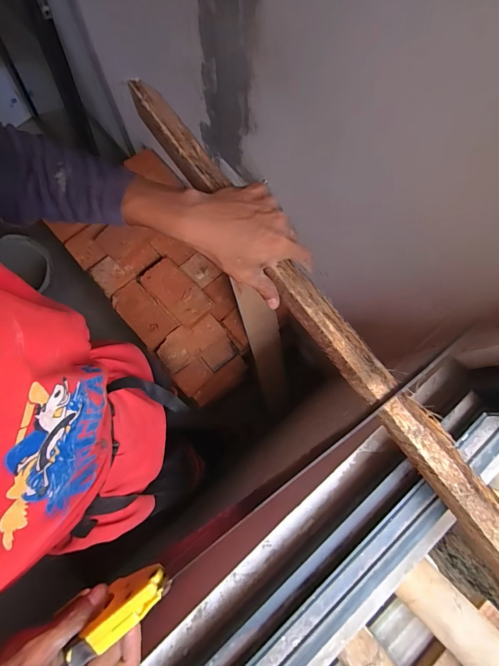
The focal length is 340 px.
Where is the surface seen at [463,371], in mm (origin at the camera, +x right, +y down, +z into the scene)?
(284, 51, 457)

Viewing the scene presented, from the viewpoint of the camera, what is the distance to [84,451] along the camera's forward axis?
337mm

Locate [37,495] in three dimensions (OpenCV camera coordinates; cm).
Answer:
(-16.5, 12.6, 26.7)

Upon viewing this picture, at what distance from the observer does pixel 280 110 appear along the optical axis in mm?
554

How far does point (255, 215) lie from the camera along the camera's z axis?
317mm

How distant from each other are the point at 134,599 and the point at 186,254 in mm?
876

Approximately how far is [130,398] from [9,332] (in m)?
0.278

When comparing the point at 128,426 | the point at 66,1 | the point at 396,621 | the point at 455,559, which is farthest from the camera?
the point at 455,559

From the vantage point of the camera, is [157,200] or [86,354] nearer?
[157,200]

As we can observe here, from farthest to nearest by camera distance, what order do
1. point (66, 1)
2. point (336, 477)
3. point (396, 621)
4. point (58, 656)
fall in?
point (66, 1) → point (396, 621) → point (336, 477) → point (58, 656)

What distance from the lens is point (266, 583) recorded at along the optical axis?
1.298 ft

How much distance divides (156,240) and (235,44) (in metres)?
0.591

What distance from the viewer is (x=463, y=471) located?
32.8 centimetres

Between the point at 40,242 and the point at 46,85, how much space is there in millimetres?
981

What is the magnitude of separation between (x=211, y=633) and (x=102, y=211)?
17.99 inches

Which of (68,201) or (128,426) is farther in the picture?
(128,426)

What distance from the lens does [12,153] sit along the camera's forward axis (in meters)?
0.299

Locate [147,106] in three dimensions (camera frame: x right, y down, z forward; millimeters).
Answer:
(-106, -234, 356)

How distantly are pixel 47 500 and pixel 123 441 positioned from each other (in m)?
0.175

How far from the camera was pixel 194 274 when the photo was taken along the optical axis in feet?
3.354

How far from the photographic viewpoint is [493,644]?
500 millimetres

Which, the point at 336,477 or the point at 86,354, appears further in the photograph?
the point at 336,477

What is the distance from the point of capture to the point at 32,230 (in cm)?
118.3
